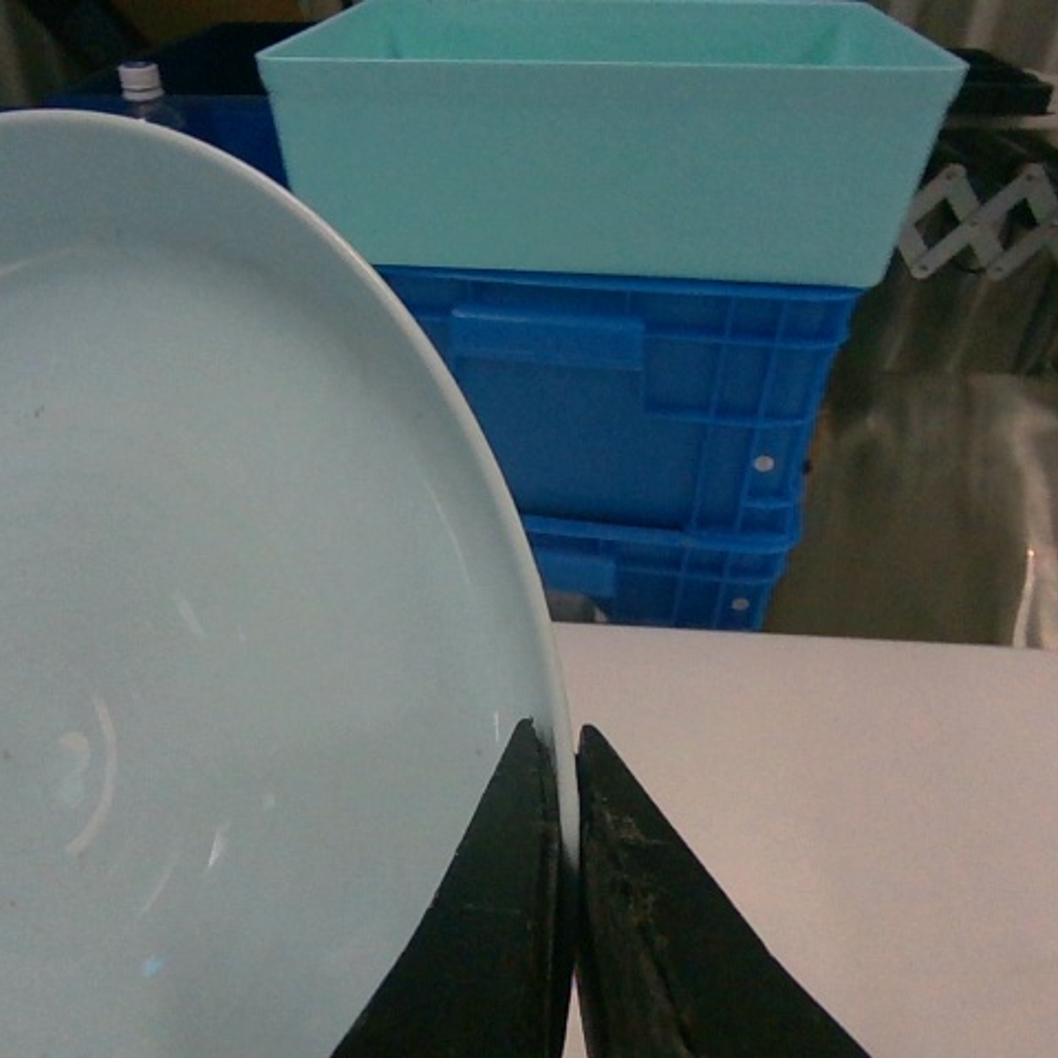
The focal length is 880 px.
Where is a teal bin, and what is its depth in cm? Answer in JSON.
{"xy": [607, 137], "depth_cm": 41.3}
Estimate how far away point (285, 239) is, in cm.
10.5
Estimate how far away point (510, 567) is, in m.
0.090
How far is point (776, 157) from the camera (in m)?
0.407
